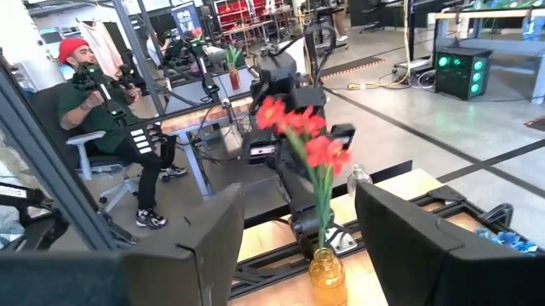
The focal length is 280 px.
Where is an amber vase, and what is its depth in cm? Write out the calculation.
Position in the image: (326, 269)
Edges: (311, 279), (344, 275)
Apparent size = √((344 − 311)² + (279 − 275)²) = 33 px
True size ≈ 6.0 cm
Distance = focal length × true size / apparent size = 280 × 6.0 / 33 = 50.9 cm
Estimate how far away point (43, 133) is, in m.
0.37
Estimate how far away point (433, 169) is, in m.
2.15
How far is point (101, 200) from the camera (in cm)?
260.4
